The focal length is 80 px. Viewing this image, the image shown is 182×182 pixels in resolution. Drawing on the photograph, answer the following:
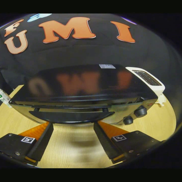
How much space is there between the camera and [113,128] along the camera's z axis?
11.4cm

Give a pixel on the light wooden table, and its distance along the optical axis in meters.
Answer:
[73, 149], 0.220 meters

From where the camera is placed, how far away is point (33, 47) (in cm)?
42.4

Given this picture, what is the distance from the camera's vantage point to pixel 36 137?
7.1cm

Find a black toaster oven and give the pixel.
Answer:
(83, 88)

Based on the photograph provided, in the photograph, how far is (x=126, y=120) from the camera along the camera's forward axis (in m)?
0.215

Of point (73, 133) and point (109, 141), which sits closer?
point (109, 141)

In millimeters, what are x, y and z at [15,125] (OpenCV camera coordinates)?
(-405, 222, 274)

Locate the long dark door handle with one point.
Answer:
(71, 116)

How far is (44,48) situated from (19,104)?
0.518 m

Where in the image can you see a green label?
[0, 96]

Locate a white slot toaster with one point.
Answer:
[148, 79]

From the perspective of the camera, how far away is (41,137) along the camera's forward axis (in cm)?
7.5

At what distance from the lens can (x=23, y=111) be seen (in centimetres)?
17.1

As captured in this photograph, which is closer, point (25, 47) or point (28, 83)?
point (28, 83)

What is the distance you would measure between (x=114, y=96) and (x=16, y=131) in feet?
1.591

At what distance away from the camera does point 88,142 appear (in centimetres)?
24.3

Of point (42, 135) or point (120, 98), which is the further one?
point (120, 98)

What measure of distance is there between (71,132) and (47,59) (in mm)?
577

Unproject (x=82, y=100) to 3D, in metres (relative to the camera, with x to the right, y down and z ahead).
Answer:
(-0.014, 0.019, 0.145)

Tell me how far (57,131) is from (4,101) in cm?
47.1

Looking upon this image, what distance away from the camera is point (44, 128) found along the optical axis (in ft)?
0.344
